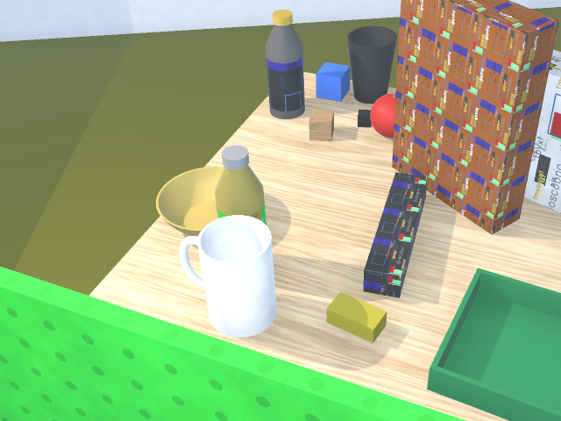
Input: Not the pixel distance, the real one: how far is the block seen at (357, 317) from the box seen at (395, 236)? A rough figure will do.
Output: 0.13 meters
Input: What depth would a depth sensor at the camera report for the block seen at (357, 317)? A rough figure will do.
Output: 0.83 meters
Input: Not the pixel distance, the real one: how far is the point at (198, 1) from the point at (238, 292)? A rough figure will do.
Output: 2.78 meters
